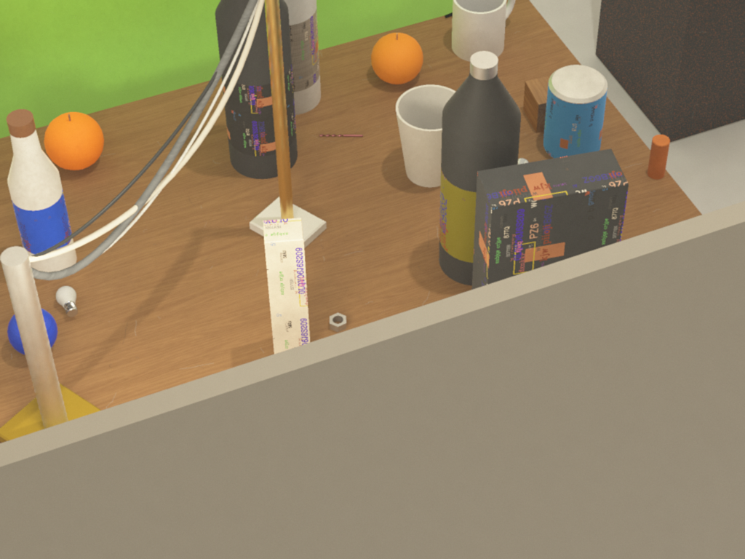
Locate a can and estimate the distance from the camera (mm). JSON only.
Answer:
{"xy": [575, 111], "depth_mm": 2033}

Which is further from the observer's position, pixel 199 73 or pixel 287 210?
pixel 199 73

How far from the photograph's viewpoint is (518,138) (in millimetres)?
1824

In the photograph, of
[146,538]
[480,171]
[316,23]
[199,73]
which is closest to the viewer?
[146,538]

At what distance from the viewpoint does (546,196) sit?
1.737 metres

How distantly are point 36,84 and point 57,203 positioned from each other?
0.380 meters

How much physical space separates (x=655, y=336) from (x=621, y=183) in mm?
433

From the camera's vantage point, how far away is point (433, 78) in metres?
2.222

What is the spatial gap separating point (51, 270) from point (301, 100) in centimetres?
41.8

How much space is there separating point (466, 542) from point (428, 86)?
2.511 ft

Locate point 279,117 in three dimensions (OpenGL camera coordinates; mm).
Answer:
(-108, 187, -1883)

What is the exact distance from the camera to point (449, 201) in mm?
1878

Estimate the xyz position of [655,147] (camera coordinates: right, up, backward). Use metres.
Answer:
(0.354, 0.166, -2.043)

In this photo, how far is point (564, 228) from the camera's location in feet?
5.828

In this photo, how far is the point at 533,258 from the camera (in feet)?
5.908

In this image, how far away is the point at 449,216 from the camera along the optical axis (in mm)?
1894

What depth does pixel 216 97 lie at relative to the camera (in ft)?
5.795

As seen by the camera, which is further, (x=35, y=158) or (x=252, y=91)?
(x=252, y=91)

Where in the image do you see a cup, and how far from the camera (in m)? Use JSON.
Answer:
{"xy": [423, 132], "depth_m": 1.993}
